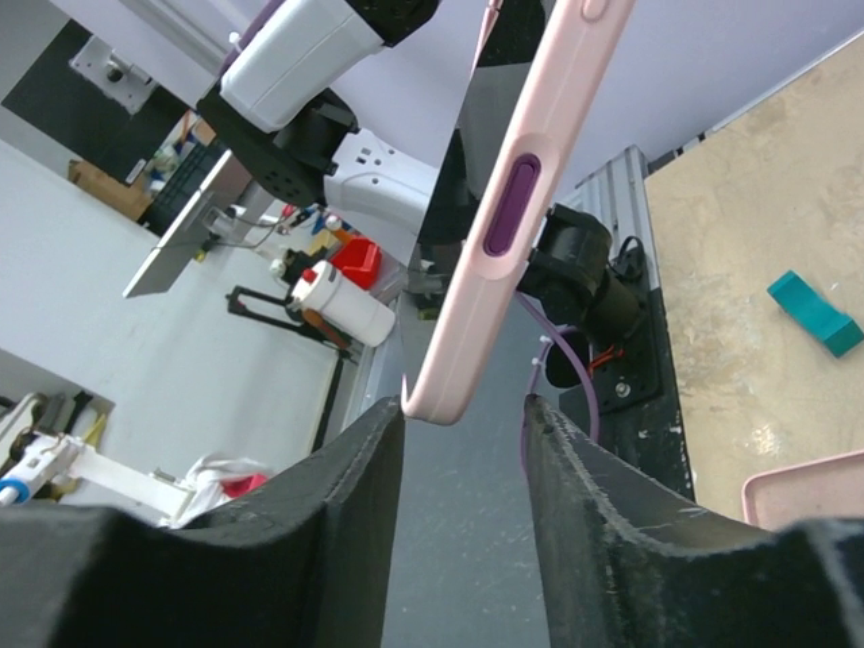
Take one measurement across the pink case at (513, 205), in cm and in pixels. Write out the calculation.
Real span ≈ 1.1 cm
Endpoints: (485, 194), (541, 217)
Span in pixels = √((541 − 485)² + (217 − 194)²) = 61 px
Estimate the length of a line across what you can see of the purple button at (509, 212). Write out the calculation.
Real span ≈ 1.9 cm
Endpoints: (492, 256), (532, 154)
Span in pixels = √((532 − 492)² + (256 − 154)²) = 110 px
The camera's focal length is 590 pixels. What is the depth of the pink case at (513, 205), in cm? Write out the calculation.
Distance from the camera = focal length × real span ÷ span in pixels = 590 × 1.1 ÷ 61 = 10.6 cm
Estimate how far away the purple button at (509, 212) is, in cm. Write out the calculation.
Distance from the camera = focal length × real span ÷ span in pixels = 590 × 1.9 ÷ 110 = 10.2 cm
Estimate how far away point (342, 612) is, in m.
0.08
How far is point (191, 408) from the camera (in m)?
2.60
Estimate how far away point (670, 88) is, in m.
0.71
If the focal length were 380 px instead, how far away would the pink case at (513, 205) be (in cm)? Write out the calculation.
Distance from the camera = focal length × real span ÷ span in pixels = 380 × 1.1 ÷ 61 = 6.9 cm
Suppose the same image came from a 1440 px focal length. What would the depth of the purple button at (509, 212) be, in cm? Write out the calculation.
Distance from the camera = focal length × real span ÷ span in pixels = 1440 × 1.9 ÷ 110 = 24.9 cm
